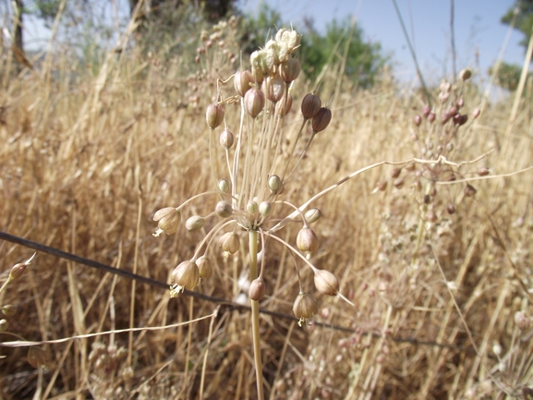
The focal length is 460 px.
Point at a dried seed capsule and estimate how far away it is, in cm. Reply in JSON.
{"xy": [304, 308], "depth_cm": 8.6}
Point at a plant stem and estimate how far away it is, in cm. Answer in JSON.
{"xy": [256, 313], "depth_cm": 8.9}
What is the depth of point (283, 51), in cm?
8.1
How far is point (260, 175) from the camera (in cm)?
9.4
